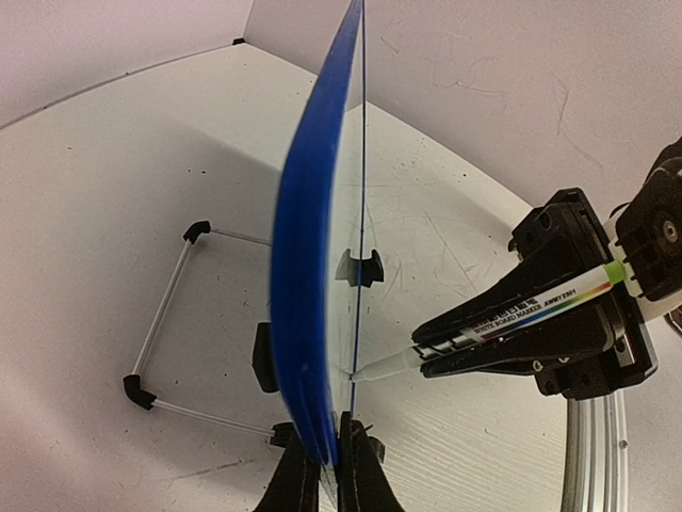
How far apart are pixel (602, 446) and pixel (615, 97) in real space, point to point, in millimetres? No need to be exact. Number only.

544

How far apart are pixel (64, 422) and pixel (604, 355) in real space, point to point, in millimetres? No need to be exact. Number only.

305

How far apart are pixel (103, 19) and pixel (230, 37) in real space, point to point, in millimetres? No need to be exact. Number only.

333

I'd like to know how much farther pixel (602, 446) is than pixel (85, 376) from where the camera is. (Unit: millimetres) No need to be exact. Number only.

87

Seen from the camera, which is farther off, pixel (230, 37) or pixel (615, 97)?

pixel (230, 37)

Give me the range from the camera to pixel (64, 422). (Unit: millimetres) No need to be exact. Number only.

164

